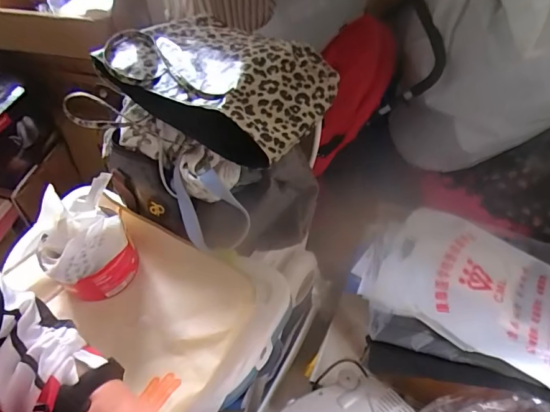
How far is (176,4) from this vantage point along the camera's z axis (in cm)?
122.3

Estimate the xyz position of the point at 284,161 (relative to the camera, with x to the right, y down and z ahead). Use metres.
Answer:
(0.014, -0.072, 0.679)

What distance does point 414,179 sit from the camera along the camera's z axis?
1.25 m

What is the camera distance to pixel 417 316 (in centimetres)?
88.8

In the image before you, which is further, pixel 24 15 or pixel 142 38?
pixel 24 15

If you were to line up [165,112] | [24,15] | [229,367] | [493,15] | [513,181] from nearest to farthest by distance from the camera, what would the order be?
[229,367], [165,112], [493,15], [513,181], [24,15]

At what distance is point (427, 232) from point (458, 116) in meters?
0.29

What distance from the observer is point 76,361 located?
399mm

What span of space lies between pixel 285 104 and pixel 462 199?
726mm

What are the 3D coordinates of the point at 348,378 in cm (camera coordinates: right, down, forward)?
(16.7, 39.2, 96.1)

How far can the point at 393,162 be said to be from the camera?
4.198 ft

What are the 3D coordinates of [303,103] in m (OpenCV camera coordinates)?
(0.048, -0.170, 0.695)

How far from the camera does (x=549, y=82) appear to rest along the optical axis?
886mm

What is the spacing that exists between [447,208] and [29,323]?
1045 mm

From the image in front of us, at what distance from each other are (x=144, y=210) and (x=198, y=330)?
0.24 meters

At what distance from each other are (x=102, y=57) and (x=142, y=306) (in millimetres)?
436

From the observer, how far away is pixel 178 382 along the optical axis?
629 mm

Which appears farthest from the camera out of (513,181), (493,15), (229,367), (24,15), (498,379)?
(24,15)

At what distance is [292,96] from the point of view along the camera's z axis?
0.69 metres

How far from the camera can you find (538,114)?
3.155ft

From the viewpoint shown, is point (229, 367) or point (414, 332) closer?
point (229, 367)

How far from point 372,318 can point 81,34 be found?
1321mm
